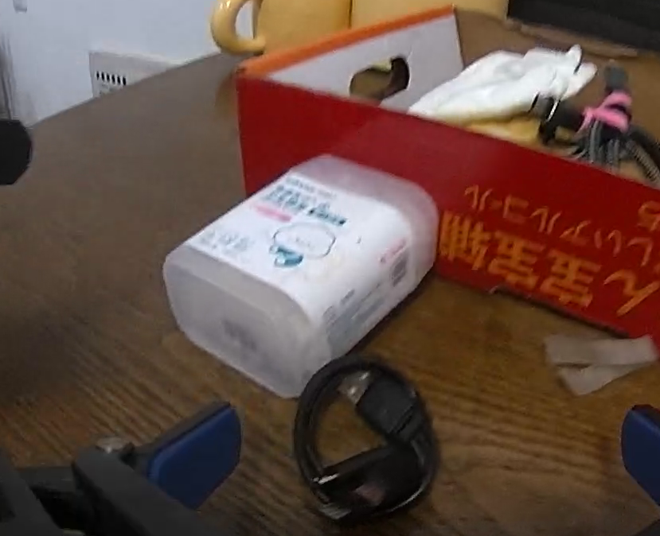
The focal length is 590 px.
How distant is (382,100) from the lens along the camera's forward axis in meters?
0.34

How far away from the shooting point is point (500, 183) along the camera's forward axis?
201 mm

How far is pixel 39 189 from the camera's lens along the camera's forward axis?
0.32m

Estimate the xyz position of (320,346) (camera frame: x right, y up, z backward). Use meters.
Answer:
(-0.003, -0.024, -0.180)

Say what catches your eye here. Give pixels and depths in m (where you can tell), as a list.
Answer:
- coiled black cable [366, 432]
- white cloth [505, 82]: 0.244 m
- white tub [302, 265]: 0.183 m
- red box [609, 245]: 0.187 m

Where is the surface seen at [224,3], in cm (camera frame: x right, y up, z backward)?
(-9.8, 22.5, -47.1)

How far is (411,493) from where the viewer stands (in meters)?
0.15

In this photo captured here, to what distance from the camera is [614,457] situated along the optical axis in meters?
0.17

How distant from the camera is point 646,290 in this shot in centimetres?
18.7

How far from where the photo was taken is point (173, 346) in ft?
0.70

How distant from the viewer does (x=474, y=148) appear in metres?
0.20

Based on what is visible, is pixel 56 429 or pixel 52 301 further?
pixel 52 301

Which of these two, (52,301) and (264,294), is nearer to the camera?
(264,294)

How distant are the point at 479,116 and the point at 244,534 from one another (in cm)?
18.7

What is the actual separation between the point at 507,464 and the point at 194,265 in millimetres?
117

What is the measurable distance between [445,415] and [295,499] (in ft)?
0.18

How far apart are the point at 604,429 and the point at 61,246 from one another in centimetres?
25.2

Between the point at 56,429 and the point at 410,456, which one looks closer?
the point at 410,456
